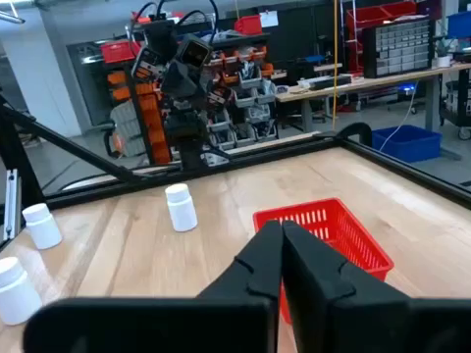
You're trying to reach the white cylinder at (14, 295). Move left or right? Answer in a sentence.
Measured against the claw, the white cylinder at (14, 295) lies left.

Operator check: the red basket at (323, 216) left or right of TCP? Answer in a sentence.
In this image, the red basket at (323, 216) sits on the gripper's right.

The red basket at (323, 216) — how far ahead of the fingertips along the approach axis in centimeters? Answer in a sentence.
The forward distance from the fingertips along the tool axis to the red basket at (323, 216) is 27 cm.

how far ahead of the gripper tips is the white cylinder at (14, 295) along its axis
(Unit: centimeters) Answer in a sentence.
Moving straight along its axis, the tool tip reaches the level of the white cylinder at (14, 295) after 19 cm.

